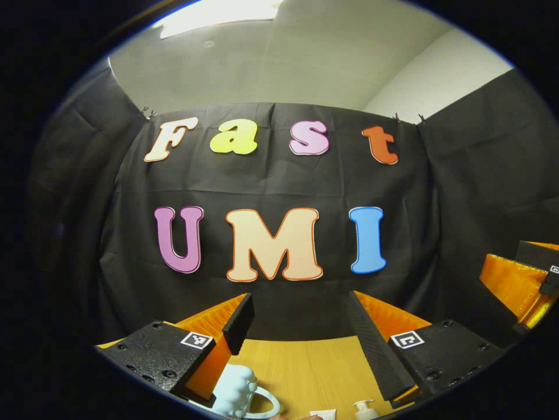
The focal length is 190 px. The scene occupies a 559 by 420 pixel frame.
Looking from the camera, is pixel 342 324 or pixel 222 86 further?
pixel 222 86

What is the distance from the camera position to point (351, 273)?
0.638 metres

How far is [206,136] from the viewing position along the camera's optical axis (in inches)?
29.86

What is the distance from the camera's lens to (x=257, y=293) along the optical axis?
615 mm

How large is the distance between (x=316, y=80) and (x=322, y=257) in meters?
2.301

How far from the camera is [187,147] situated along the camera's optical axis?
2.443 feet

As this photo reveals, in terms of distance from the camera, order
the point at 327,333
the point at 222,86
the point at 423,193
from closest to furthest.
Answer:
1. the point at 327,333
2. the point at 423,193
3. the point at 222,86

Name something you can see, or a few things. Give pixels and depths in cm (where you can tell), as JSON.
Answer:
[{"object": "black cloth wall", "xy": [279, 186], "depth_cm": 71.7}, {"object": "white pump bottle", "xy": [364, 408]}]

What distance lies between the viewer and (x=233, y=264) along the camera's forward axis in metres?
0.638

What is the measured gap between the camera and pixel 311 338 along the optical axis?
57.0 cm

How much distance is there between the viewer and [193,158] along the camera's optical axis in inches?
28.87

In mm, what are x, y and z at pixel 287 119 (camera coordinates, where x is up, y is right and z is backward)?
(494, 26, -806)

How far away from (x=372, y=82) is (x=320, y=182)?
2134 millimetres

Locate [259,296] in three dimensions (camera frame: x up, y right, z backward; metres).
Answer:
(-0.354, -0.082, -0.614)

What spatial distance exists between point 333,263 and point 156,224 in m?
0.754

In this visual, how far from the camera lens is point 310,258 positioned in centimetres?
63.8

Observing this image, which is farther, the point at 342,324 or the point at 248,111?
the point at 248,111

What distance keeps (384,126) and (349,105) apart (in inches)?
69.30
